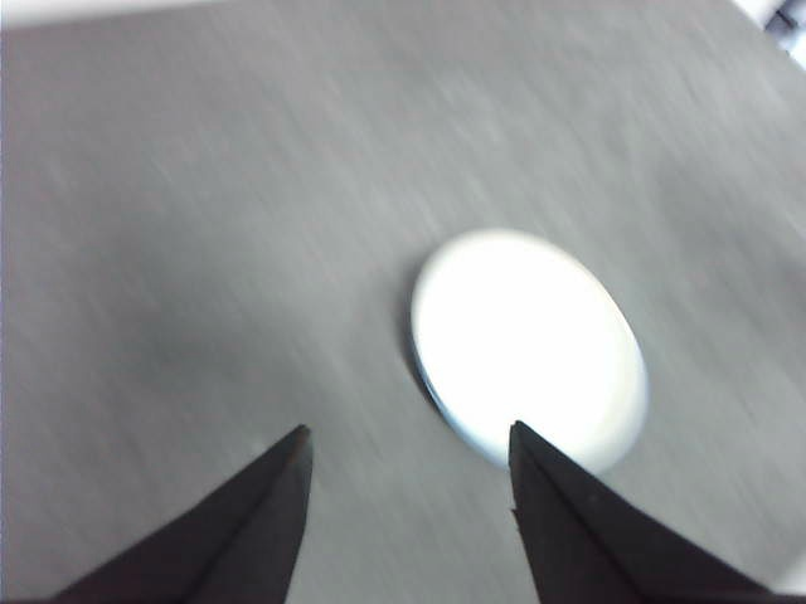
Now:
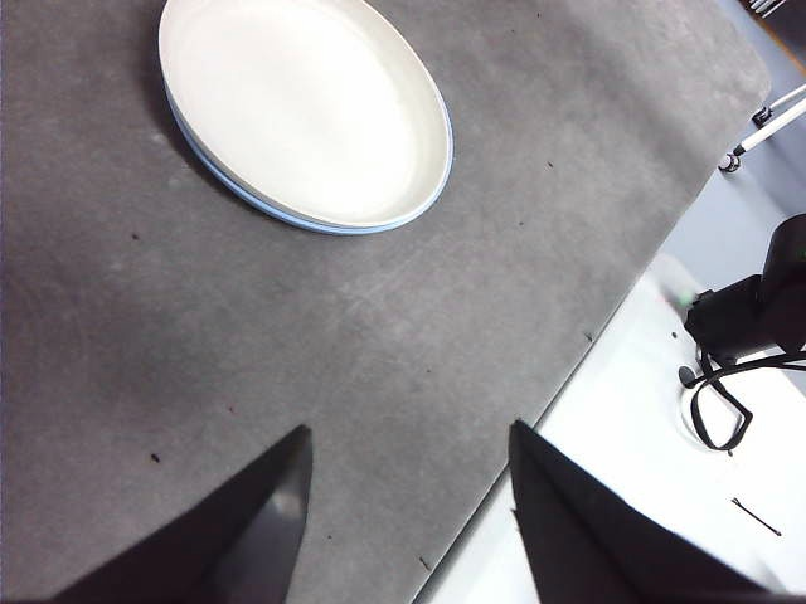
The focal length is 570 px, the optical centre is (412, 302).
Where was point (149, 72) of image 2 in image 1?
[399, 311]
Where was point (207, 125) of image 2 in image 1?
[433, 357]
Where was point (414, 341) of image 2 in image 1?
hidden
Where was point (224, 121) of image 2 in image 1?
[446, 353]
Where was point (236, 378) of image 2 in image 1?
[424, 578]
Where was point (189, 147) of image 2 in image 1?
[418, 373]
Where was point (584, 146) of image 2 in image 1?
[781, 383]
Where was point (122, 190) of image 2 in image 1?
[367, 407]
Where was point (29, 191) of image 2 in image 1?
[309, 404]
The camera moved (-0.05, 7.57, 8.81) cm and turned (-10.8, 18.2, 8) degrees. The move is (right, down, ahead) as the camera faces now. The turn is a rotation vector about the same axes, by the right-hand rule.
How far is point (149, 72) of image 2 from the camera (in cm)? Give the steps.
In image 1: (399, 311)
Lens distortion: small
Without the rotation = (399, 311) rotated by (10.8, -18.2, -8) degrees = (202, 215)
Parallax in y = 215 - 72 = 143 px
Pixels from centre = 215 - 302 = -87 px
Depth = (focal length · move down - pixels from centre · move ahead) / parallax = (570 · 7.57 - (-87) · 8.81) / 143 = (4314.9 - (-766.47)) / 143 = 5081.37 / 143 = 35.5 cm
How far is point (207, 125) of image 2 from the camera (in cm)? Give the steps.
In image 1: (433, 357)
Lens distortion: small
Without the rotation = (433, 357) rotated by (10.8, -18.2, -8) degrees = (248, 258)
Parallax in y = 258 - 125 = 133 px
Pixels from centre = 258 - 302 = -44 px
Depth = (focal length · move down - pixels from centre · move ahead) / parallax = (570 · 7.57 - (-44) · 8.81) / 133 = (4314.9 - (-387.64)) / 133 = 4702.54 / 133 = 35.4 cm
